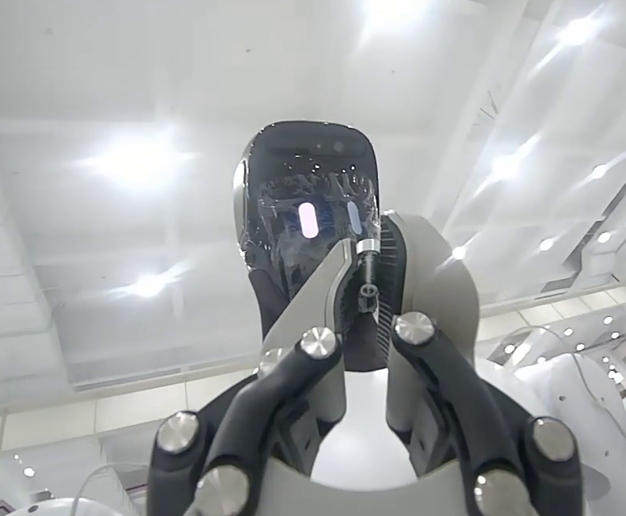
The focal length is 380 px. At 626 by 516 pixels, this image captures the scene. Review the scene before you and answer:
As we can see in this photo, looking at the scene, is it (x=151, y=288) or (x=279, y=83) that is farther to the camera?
(x=151, y=288)

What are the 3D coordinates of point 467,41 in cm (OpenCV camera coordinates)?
(144.8, -200.5, 324.1)

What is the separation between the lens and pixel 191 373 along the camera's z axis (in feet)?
16.531

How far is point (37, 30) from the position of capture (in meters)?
2.689

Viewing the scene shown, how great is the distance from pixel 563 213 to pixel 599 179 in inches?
24.02

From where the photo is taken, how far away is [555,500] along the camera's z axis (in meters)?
0.059

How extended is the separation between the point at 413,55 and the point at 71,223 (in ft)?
11.487

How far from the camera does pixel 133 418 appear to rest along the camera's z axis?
4468mm

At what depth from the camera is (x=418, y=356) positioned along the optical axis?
0.083 m

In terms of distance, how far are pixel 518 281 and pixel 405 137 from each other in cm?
327.7

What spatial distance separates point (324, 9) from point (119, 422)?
4.677 metres

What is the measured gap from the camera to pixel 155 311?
176.61 inches

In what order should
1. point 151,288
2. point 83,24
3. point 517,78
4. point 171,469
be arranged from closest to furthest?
1. point 171,469
2. point 83,24
3. point 517,78
4. point 151,288

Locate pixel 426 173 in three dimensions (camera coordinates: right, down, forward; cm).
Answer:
(131.0, -94.8, 409.8)

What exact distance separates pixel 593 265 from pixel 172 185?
6144mm

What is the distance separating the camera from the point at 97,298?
4226mm

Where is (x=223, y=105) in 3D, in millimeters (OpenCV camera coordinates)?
(-744, -1320, 3257)

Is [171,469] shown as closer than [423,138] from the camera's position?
Yes

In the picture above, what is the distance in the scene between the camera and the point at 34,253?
374.8 cm

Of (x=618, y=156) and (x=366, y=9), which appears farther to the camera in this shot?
(x=618, y=156)

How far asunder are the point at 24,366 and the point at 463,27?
5.661 m

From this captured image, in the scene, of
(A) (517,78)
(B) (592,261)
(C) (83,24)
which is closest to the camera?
(C) (83,24)

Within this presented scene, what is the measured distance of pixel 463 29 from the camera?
124.69 inches
